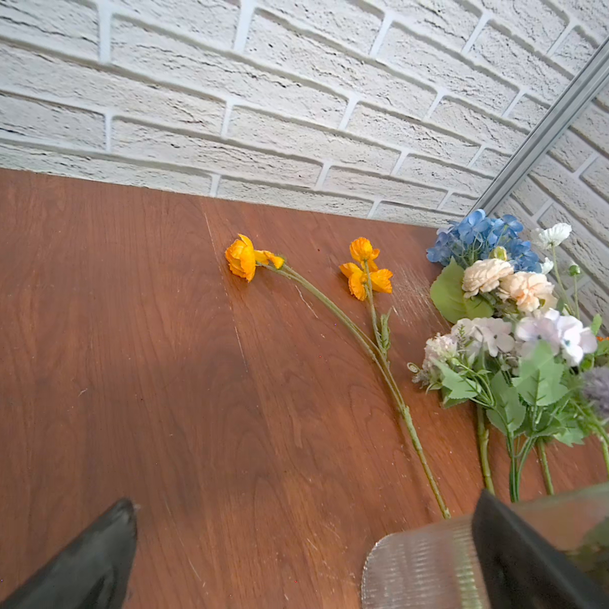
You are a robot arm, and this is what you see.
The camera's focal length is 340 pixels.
Looking at the front of a transparency of this image, is the vase at pixel (421, 569) on the right or left of the green stem at pixel (543, 458)?
left
Drag the green stem at pixel (543, 458) horizontally toward the nearest side edge of the frame. Which of its sides is at the back, right or left?
left
If I flick the vase at pixel (421, 569) sideways toward whichever left-or-right border of the image is farthest, does it go left or right?
left
